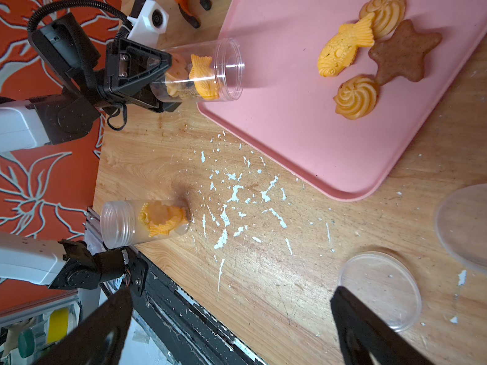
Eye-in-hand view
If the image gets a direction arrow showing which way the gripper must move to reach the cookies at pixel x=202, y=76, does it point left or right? left
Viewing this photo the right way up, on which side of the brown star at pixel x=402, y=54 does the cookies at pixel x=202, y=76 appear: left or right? left
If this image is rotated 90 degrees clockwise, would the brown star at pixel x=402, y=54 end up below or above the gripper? below
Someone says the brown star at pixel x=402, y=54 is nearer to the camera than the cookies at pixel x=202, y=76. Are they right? yes
